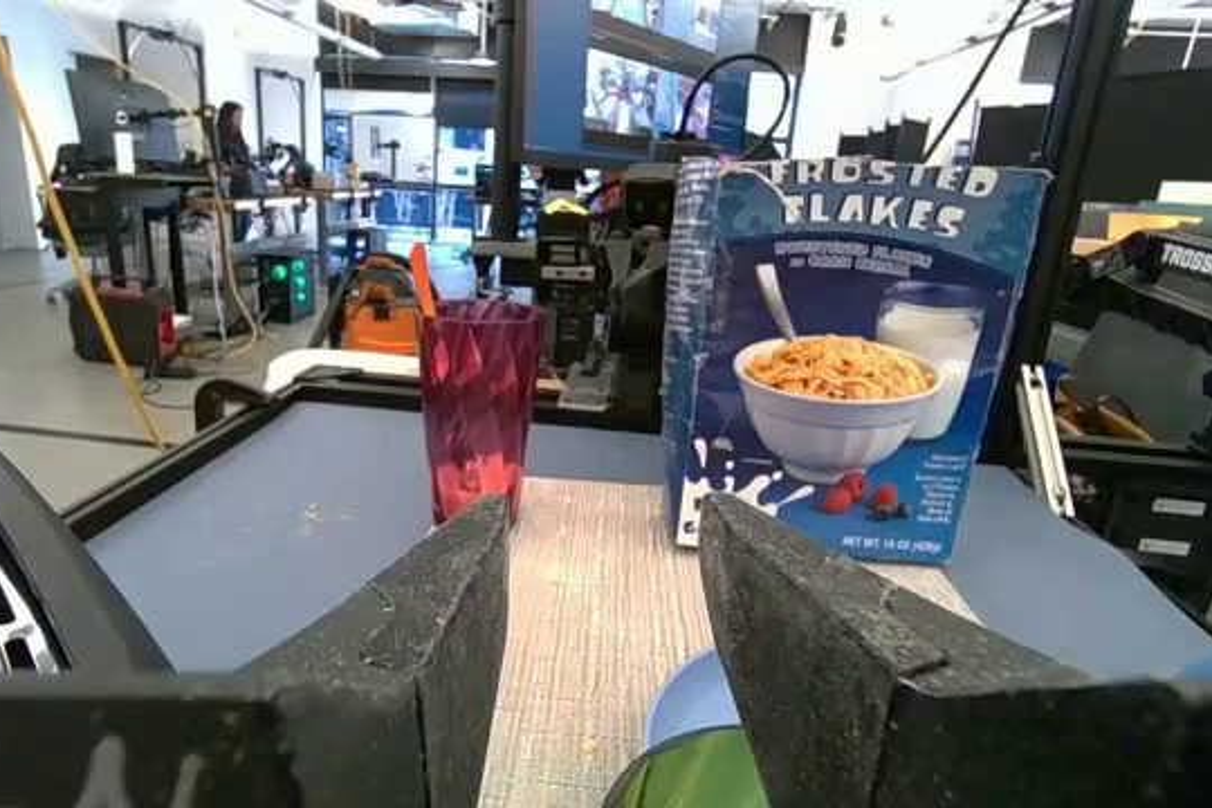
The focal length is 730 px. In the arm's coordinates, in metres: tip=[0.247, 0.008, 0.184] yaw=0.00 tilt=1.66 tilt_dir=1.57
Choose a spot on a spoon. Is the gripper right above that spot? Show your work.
Spoon: at (766, 268)
Going straight down, the gripper lands: below the picture
Offset right in the picture: about 0.131 m
Offset up in the picture: about 0.370 m
Picture right, in the arm's axes = (cos(yaw), sin(yaw)) = (cos(0.00), sin(0.00)) = (1.000, 0.000)
Picture up, in the arm's axes = (-sin(yaw), cos(yaw)) = (0.000, 1.000)
Move = offset right * picture right + offset up * picture up = 0.131 * (1.000, 0.000) + 0.370 * (0.000, 1.000) = (0.131, 0.370) m
New position = tip + move = (0.247, 0.008) + (0.131, 0.370) = (0.378, 0.378) m
Distance to move = sqrt(0.131^2 + 0.370^2) = 0.393 m
Lined up (within 0.02 m)? 0.393 >= 0.02, so no
